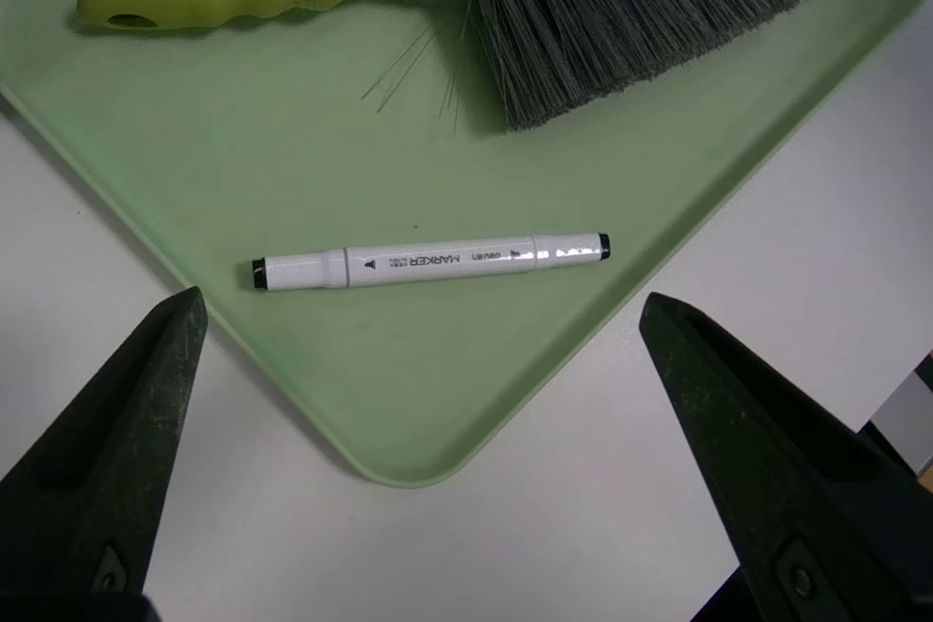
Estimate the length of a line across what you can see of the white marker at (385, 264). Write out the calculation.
True size ≈ 15.0 cm
Endpoints: (252, 274), (610, 249)
Size in pixels = √((610 - 252)² + (274 - 249)²) = 359 px
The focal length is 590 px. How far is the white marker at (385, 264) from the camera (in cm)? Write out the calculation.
Depth = focal length · true size / size in pixels = 590 · 15.0 / 359 = 24.7 cm
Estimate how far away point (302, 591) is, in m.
0.246
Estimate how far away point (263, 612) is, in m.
0.243
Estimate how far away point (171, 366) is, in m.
0.103
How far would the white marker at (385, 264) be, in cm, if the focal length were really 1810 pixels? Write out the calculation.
Depth = focal length · true size / size in pixels = 1810 · 15.0 / 359 = 75.6 cm
